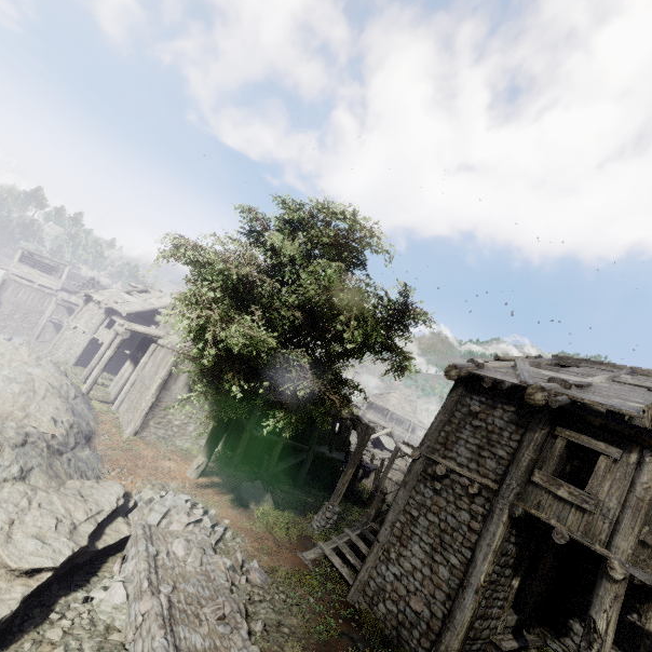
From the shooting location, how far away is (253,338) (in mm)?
9614

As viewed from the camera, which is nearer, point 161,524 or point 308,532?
point 161,524

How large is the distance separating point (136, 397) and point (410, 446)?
16563mm

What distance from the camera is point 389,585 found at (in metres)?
9.38

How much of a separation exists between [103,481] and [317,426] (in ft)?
43.4

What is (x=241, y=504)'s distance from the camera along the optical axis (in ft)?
47.1

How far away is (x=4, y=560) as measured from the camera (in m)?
6.13

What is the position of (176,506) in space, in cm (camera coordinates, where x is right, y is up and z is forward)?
(-502, -611, 1147)

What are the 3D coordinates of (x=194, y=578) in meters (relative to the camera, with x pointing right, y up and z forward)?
(-3.05, -5.89, 7.90)

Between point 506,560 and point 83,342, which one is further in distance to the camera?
point 83,342

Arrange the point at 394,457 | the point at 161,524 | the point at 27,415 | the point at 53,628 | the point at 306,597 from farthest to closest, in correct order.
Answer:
the point at 394,457, the point at 27,415, the point at 161,524, the point at 306,597, the point at 53,628

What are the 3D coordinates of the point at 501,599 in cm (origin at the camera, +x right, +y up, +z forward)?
(452, -707, 875)

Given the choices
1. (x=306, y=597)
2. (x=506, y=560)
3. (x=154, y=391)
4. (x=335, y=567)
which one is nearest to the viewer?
(x=506, y=560)

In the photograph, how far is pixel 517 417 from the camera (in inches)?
374

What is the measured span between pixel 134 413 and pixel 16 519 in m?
12.1

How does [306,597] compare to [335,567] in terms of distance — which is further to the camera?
[335,567]

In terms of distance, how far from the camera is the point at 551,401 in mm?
8266

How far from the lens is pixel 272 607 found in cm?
861

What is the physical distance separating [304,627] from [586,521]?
6.96 m

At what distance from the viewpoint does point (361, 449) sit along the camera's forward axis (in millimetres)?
14409

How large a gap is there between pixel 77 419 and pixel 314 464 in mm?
15385

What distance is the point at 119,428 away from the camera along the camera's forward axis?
738 inches

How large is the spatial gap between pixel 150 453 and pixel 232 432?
5.49m
